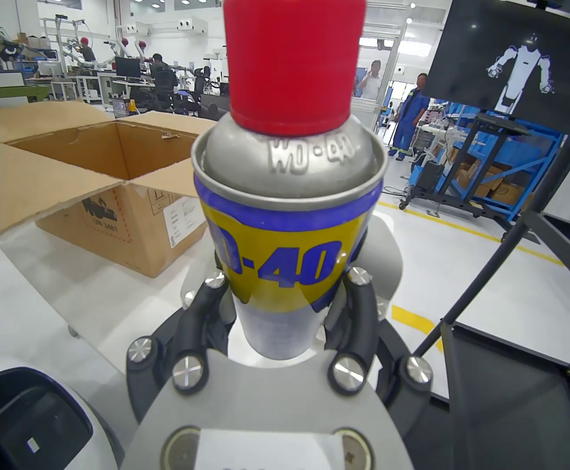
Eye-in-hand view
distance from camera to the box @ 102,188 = 21.6 cm.
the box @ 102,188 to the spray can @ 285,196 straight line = 24.2 cm.
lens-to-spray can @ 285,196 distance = 5.7 cm.
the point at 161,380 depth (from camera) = 6.5 cm.
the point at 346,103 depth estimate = 5.6 cm.
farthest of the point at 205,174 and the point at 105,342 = The point at 105,342.
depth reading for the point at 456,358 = 47.6 cm.
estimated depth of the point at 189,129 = 45.2 cm.
